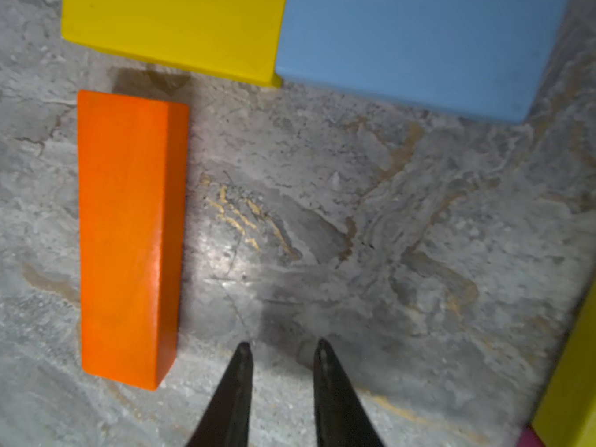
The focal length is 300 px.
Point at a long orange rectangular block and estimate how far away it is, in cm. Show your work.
Pixel: (128, 234)
Edges: (122, 382), (133, 97)
Size in the image = √((133 - 122)² + (382 - 97)²) = 285 px
Actual size ≈ 8.8 cm
Depth = focal length × actual size / size in the image = 300 × 8.8 / 285 = 9.3 cm
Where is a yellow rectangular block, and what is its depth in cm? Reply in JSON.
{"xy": [174, 0], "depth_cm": 7.5}
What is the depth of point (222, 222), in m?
0.10
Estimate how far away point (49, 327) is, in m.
0.12
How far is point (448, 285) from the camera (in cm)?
9.3
